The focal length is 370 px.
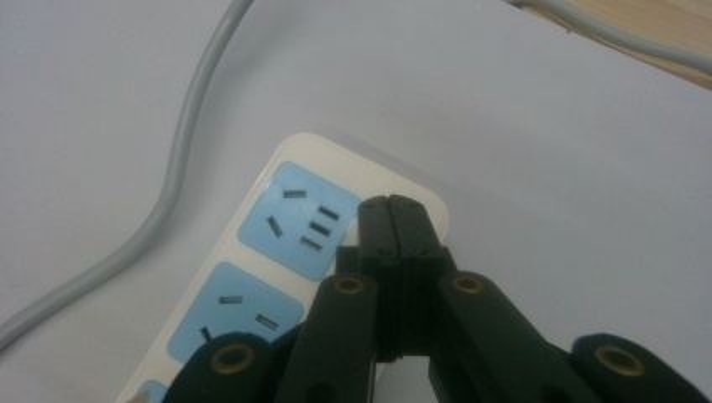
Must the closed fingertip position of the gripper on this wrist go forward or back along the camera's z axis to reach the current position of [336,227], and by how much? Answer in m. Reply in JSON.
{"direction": "forward", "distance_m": 0.020}

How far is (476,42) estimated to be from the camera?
19.1 cm

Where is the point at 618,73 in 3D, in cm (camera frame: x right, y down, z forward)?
(13.8, -6.7, 19.0)

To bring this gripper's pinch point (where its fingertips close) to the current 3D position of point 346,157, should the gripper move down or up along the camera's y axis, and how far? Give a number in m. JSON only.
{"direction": "up", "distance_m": 0.024}

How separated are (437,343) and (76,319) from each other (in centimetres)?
15.1

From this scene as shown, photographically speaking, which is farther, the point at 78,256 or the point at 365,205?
the point at 78,256

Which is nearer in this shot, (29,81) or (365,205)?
(365,205)

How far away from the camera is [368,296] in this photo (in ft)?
0.229

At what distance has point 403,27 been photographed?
19.2 centimetres

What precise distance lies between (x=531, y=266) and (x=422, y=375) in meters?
0.067

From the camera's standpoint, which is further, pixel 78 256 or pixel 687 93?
pixel 687 93

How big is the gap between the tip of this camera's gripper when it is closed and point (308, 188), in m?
0.037

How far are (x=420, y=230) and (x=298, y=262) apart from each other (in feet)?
0.176

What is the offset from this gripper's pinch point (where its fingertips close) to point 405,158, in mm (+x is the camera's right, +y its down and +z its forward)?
(15, -27, 60)

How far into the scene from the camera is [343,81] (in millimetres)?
182

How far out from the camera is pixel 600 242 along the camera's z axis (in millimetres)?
165

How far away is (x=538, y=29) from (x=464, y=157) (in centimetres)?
8.8

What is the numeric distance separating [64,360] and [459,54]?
22.4cm

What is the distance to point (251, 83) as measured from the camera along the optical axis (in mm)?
180

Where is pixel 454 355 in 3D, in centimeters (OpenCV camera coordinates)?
(1.8, 2.8, 6.5)

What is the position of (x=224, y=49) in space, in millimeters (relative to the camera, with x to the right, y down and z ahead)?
(-63, -72, 173)

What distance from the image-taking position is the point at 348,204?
0.135 meters

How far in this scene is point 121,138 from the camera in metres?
0.169

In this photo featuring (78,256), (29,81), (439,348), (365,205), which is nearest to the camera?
(439,348)

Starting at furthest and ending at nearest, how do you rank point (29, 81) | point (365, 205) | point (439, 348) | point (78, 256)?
point (29, 81)
point (78, 256)
point (365, 205)
point (439, 348)

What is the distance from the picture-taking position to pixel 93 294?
0.494 feet

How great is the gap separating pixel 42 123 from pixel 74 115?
14mm
